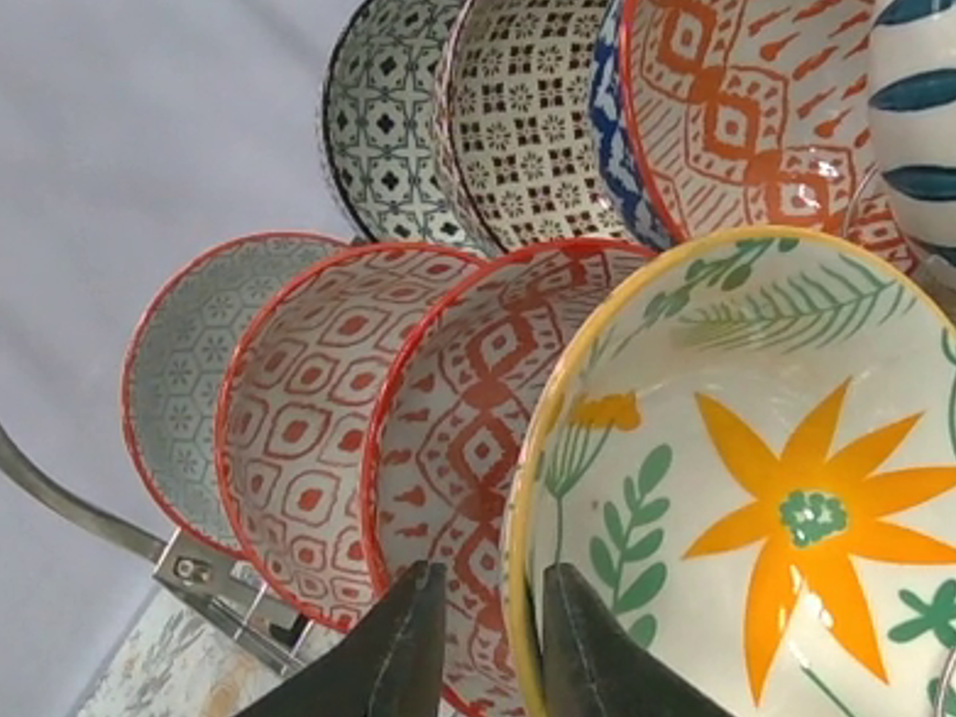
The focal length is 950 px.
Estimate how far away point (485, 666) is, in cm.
18.0
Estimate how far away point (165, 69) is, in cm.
48.3
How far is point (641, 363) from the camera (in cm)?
17.8
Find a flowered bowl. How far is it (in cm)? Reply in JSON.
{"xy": [314, 360], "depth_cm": 24.9}
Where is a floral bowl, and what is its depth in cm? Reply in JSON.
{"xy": [377, 91], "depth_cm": 33.6}
